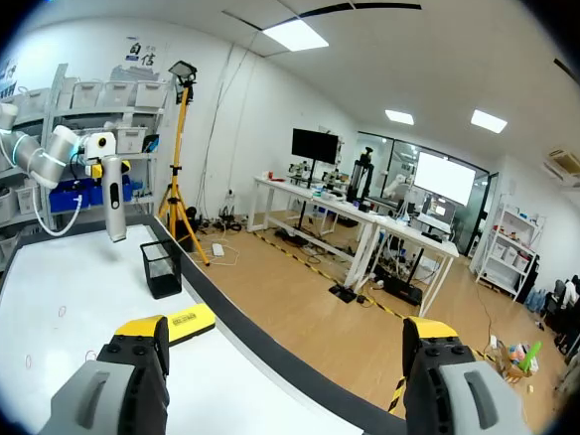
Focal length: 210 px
| depth at pixel column 300, row 159 | 3.98 metres |
| nearer the camera, pixel column 235, row 72 or pixel column 318, row 67 | pixel column 235, row 72 |
| which nearer pixel column 128, row 265 or pixel column 324, row 306 | pixel column 128, row 265 |
| Euclidean pixel column 128, row 265–pixel column 300, row 159 | 3.83 metres |
| distant one of pixel column 376, row 309, pixel column 159, row 243 | pixel column 376, row 309 |
